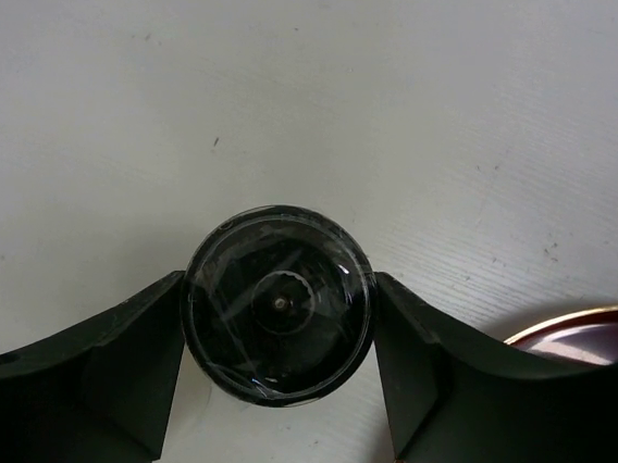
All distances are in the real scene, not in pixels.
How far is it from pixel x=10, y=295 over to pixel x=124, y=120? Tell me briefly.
From pixel x=10, y=295 to pixel x=124, y=120 it is 0.138 meters.

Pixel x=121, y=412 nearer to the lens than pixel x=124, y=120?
Yep.

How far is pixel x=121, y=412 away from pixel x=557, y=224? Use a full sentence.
A straight line from pixel x=121, y=412 to pixel x=557, y=224 would be 0.263 meters long.

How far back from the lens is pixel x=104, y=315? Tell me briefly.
The distance between the lens and pixel x=104, y=315 is 0.101 meters.

